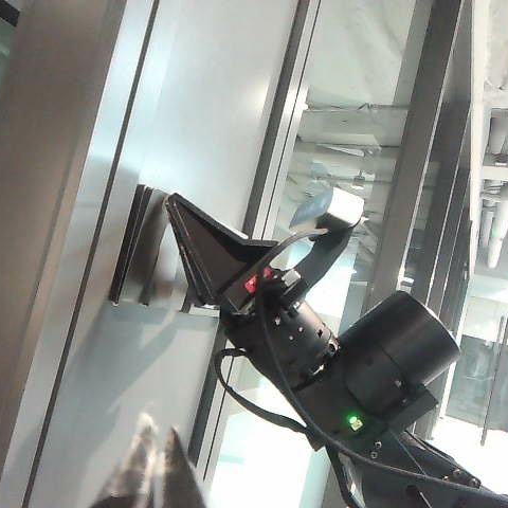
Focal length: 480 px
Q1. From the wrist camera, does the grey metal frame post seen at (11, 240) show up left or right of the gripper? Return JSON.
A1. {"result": "left"}

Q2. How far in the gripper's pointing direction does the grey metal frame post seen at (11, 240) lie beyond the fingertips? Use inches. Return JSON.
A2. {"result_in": 6.6}

